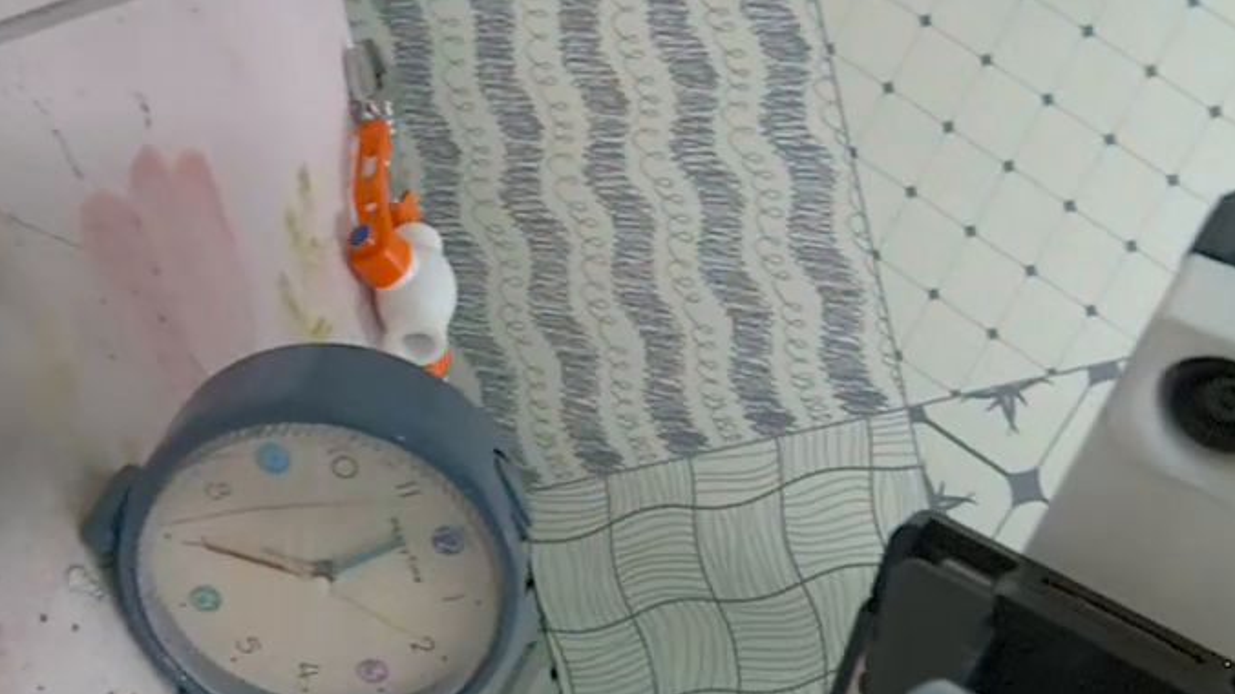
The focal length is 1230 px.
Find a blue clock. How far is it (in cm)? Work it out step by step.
Pixel: (311, 541)
Endpoints: (157, 663), (499, 432)
Apparent span = √((499 - 157)² + (663 - 432)²) = 413 px
Real span ≈ 13.2 cm
Distance from the camera = focal length × real span / apparent span = 1230 × 13.2 / 413 = 39.3 cm
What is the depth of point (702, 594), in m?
0.80
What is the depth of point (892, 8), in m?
0.72
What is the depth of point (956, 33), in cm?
71.1
